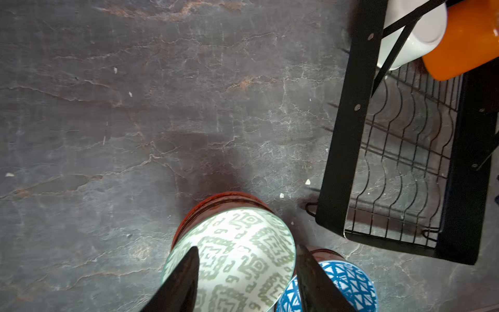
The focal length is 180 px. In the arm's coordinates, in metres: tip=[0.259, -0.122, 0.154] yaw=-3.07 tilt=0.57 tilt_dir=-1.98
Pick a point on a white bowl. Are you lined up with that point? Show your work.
White bowl: at (243, 241)
Where the gripper would land: (227, 222)
Error right in the picture ≈ 0.017 m
Error up in the picture ≈ -0.020 m
Picture right, in the arm's axes = (cos(yaw), sin(yaw)) = (cos(-3.07), sin(-3.07)) = (-0.997, -0.072)
Picture up, in the arm's axes = (-sin(yaw), cos(yaw)) = (0.072, -0.997)
Move = error right × picture right + error up × picture up = 0.017 × (-0.997, -0.072) + (-0.020) × (0.072, -0.997) = (-0.018, 0.019) m
New position = tip + move = (0.259, -0.122) + (-0.018, 0.019) = (0.241, -0.103) m
Distance to move = √((-0.018)² + 0.019²) = 0.026 m
Lined up (within 0.02 m)? 0.026 ≥ 0.02, so no
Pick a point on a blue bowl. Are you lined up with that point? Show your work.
Blue bowl: at (349, 277)
Where the gripper would land: (227, 222)
Error right in the picture ≈ 0.148 m
Error up in the picture ≈ -0.081 m
Picture right, in the arm's axes = (cos(yaw), sin(yaw)) = (cos(-3.07), sin(-3.07)) = (-0.997, -0.072)
Picture up, in the arm's axes = (-sin(yaw), cos(yaw)) = (0.072, -0.997)
Move = error right × picture right + error up × picture up = 0.148 × (-0.997, -0.072) + (-0.081) × (0.072, -0.997) = (-0.153, 0.070) m
New position = tip + move = (0.259, -0.122) + (-0.153, 0.070) = (0.106, -0.052) m
Distance to move = √((-0.153)² + 0.070²) = 0.168 m
Lined up (within 0.02 m)? 0.168 ≥ 0.02, so no
